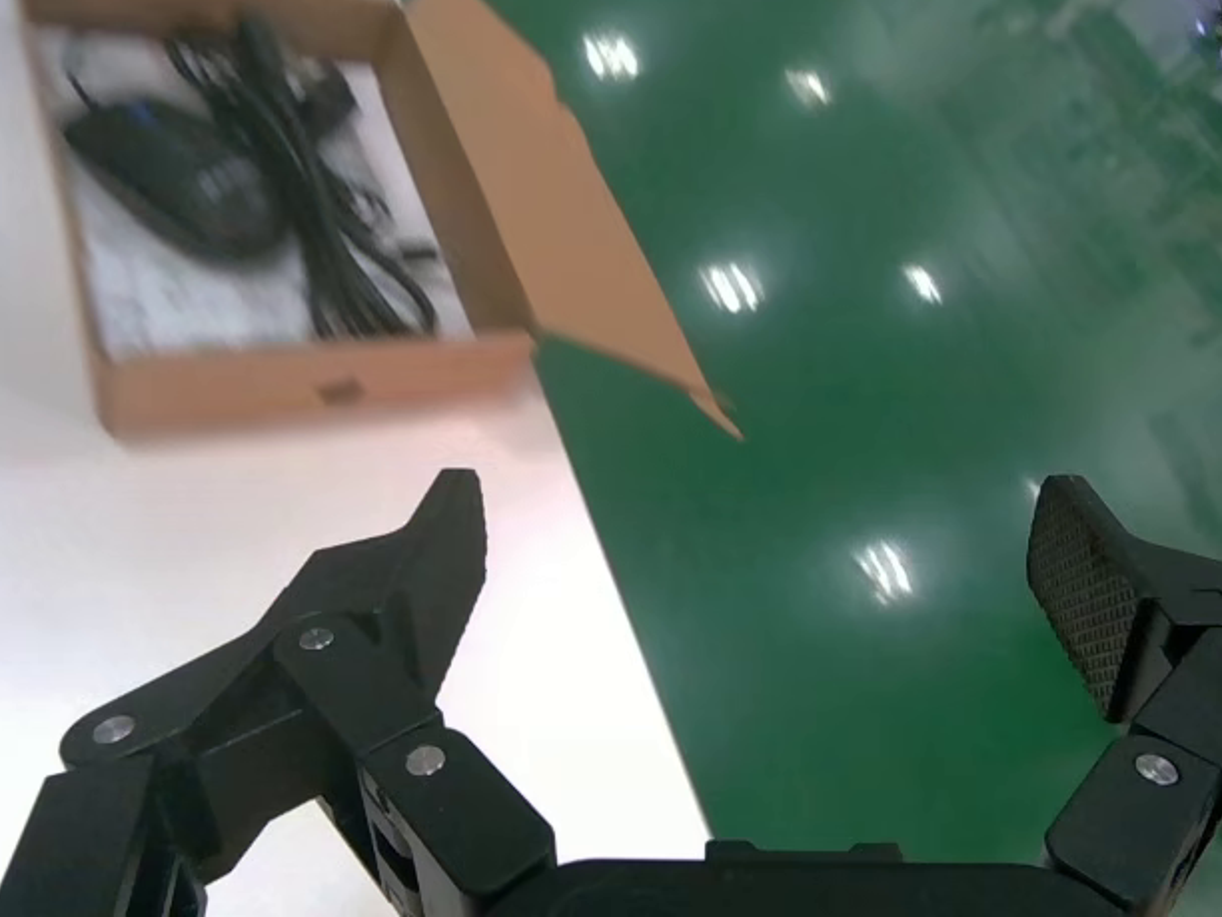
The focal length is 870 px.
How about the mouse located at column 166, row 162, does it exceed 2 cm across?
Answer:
yep
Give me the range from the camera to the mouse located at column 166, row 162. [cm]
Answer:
38.5
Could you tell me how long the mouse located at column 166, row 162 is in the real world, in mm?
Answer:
98
